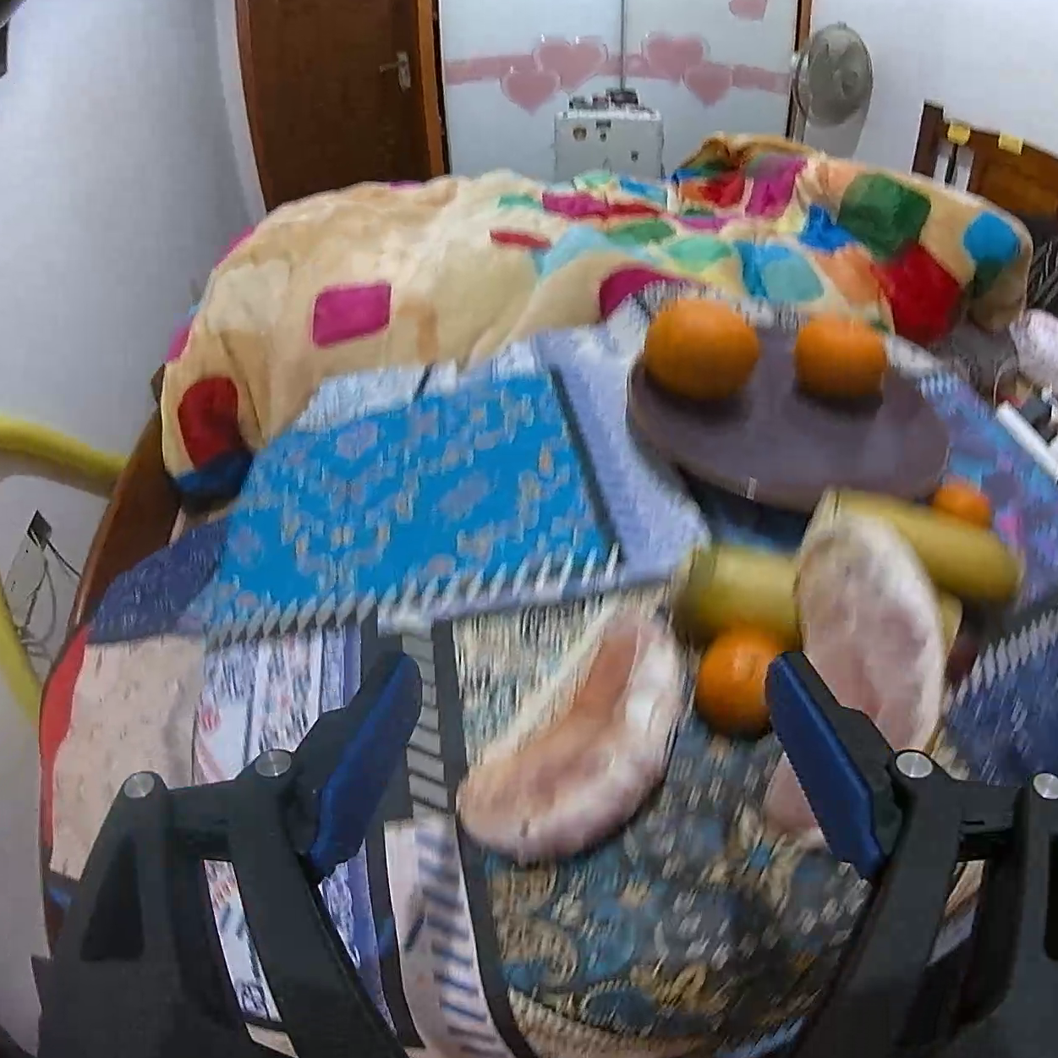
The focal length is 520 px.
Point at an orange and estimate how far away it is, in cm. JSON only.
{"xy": [703, 350], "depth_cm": 26.8}
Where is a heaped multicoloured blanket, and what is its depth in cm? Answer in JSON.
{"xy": [360, 277], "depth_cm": 50.7}
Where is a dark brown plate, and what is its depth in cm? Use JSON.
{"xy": [773, 441], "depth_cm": 27.4}
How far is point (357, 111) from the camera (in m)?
1.670
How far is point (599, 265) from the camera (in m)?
0.477
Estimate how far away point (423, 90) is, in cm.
130.5
